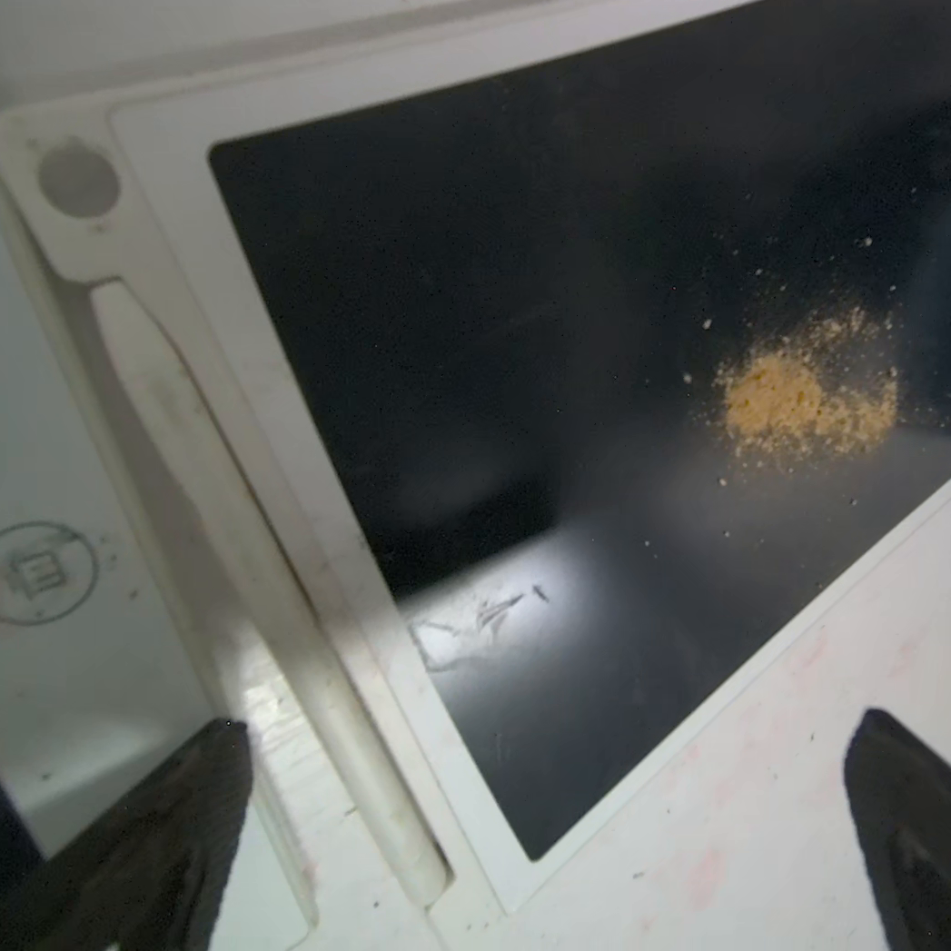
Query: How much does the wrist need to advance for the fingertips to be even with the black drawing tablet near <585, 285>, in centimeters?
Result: The black drawing tablet near <585, 285> is 5.4 centimeters ahead.
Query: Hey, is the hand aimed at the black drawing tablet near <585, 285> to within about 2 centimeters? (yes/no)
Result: No.
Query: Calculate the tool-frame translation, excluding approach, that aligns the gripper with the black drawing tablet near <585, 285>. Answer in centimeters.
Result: Aligning the claw with the black drawing tablet near <585, 285> in the gripper frame takes 0.7 centimeters right and 5.3 centimeters up.
